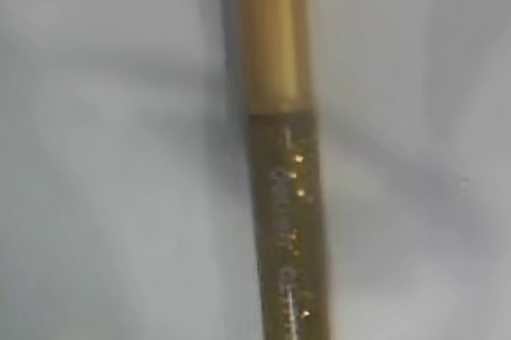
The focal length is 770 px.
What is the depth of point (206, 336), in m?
0.17
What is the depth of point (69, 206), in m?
0.16
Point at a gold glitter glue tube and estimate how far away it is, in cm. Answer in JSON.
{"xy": [284, 160], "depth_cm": 14.9}
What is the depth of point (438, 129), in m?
0.16
